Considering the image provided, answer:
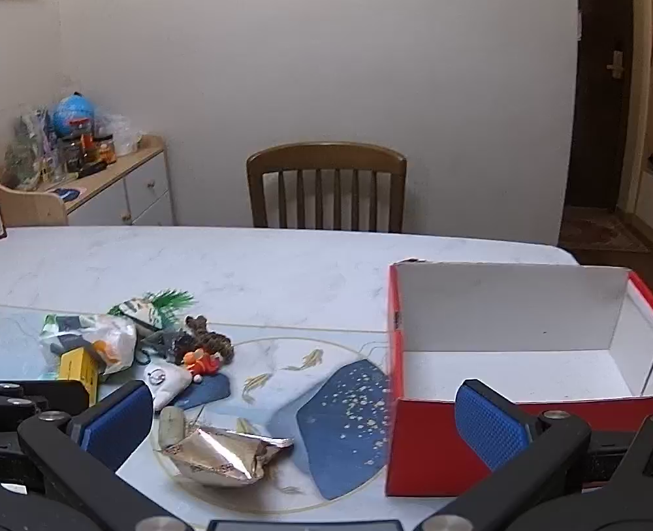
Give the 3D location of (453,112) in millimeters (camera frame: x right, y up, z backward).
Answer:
(379, 452, -1369)

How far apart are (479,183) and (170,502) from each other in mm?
1335

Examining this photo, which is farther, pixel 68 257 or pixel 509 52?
pixel 509 52

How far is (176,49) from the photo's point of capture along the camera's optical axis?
4.386 ft

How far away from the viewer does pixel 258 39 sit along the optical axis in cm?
131.7

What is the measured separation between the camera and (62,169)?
1216 mm

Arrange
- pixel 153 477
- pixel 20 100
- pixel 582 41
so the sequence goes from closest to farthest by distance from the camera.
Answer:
pixel 153 477 → pixel 20 100 → pixel 582 41

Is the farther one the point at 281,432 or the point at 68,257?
the point at 68,257

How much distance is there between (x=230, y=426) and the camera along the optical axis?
0.437 meters

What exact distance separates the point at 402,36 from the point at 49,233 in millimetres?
1062

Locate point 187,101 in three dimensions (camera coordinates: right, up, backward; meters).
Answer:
(-0.424, 0.507, -1.407)

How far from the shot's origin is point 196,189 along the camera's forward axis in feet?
5.020

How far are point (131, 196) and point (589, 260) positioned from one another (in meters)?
2.270

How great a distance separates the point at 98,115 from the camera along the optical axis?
1.396 metres

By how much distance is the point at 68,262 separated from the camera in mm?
766

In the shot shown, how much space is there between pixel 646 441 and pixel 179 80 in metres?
1.527

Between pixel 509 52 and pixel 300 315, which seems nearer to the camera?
pixel 300 315

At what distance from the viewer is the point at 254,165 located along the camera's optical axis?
134.2 centimetres

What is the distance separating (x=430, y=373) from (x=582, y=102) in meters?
2.920

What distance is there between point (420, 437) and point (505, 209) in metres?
1.299

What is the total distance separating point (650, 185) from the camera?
2.606 metres

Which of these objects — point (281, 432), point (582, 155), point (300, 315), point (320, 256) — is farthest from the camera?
point (582, 155)

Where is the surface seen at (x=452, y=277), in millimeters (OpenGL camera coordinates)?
(132, -13, -498)
